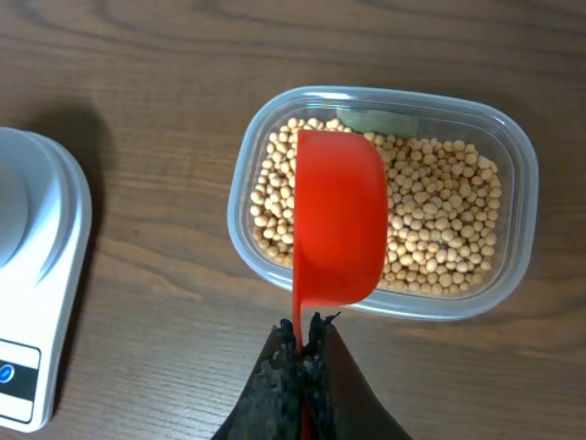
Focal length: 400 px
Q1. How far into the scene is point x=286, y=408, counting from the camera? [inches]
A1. ~2.5 inches

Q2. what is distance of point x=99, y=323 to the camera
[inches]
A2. ~12.0 inches

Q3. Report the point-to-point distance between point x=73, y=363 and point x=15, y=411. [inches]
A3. ~1.9 inches

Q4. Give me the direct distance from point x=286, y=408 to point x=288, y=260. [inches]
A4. ~6.3 inches

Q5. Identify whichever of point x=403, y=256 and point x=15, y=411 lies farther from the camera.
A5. point x=15, y=411

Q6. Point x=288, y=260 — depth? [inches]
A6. ~8.8 inches

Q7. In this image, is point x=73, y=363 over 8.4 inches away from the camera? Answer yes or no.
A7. yes

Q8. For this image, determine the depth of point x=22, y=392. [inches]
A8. ~11.3 inches

